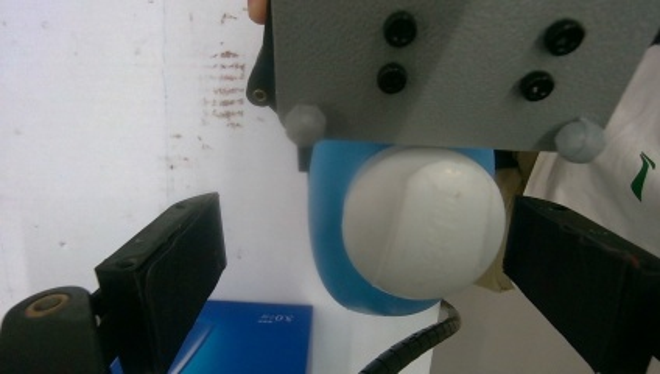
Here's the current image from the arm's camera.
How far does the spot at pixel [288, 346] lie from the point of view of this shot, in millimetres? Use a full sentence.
The distance from the camera to the spot at pixel [288, 346] is 299 mm.

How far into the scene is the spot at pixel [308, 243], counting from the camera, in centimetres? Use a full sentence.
The spot at pixel [308, 243] lies at roughly 35.5 cm from the camera.

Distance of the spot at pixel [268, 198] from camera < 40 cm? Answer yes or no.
yes

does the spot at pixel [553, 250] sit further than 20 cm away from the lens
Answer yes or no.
no

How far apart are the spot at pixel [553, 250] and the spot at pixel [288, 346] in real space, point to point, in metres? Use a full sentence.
The real-world distance between the spot at pixel [553, 250] and the spot at pixel [288, 346] is approximately 0.267 m.

